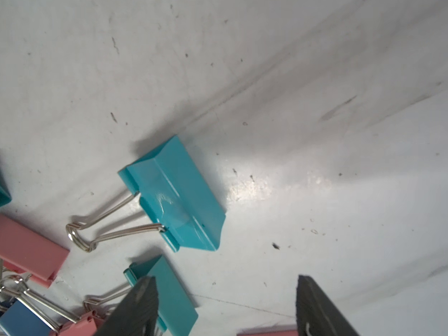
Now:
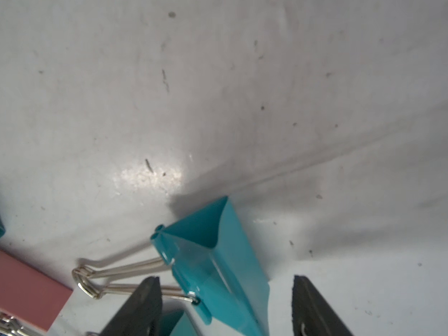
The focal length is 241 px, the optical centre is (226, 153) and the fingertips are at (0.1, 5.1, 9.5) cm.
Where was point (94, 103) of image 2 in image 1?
[68, 73]
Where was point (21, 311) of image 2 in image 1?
[25, 263]
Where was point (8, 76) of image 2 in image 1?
[6, 61]
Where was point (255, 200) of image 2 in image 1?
[198, 135]
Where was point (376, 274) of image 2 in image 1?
[309, 190]
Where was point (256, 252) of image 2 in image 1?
[208, 183]
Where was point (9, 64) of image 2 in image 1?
[7, 51]
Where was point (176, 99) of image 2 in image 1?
[125, 59]
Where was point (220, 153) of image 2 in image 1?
[164, 98]
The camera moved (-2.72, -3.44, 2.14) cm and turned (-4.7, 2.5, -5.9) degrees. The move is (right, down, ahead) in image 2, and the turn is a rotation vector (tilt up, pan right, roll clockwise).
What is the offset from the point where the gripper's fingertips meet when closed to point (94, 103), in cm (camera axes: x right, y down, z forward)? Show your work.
Same point in image 1: (68, 73)
Lens distortion: small
With the camera's turn undone = (68, 73) rotated by (4.7, -2.5, 5.9) degrees = (57, 30)
Shift in y = 30 - 103 = -73 px
Pixels from centre = 30 - 153 = -123 px
Depth = (focal length * move down - pixels from centre * move ahead) / shift = (241 * (-3.44) - (-123) * 2.14) / (-73) = (-829.04 - (-263.22)) / (-73) = -565.82 / (-73) = 7.8 cm
Right of the camera = (x - centre x) * depth / focal length = (94 - 226) * 7.8 / 241 = -4.3 cm
Down from the camera = (y - centre y) * depth / focal length = (103 - 153) * 7.8 / 241 = -1.6 cm
From the fingertips = (right, down, depth) - fingertips = (-4.3, -1.6, 7.8) - (0.1, 5.1, 9.5) = (-4.4, -6.7, -1.7) cm
Is that point where the fingertips would close? no
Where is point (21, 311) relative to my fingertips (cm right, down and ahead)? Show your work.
Same point in image 1: (25, 263)
Lens distortion: small
With the camera's turn undone = (25, 263) rotated by (4.7, -2.5, 5.9) degrees = (4, 222)
Shift in y = 222 - 311 = -89 px
Pixels from centre = 222 - 153 = 69 px
Depth = (focal length * move down - pixels from centre * move ahead) / shift = (241 * (-3.44) - 69 * 2.14) / (-89) = (-829.04 - 147.66) / (-89) = -976.7 / (-89) = 11.0 cm
Right of the camera ≈ -9.4 cm
Down from the camera ≈ 6.8 cm
From the fingertips = (right, down, depth) - fingertips = (-9.4, 6.8, 11.0) - (0.1, 5.1, 9.5) = (-9.5, 1.7, 1.5) cm
Is that point where the fingertips would close? no
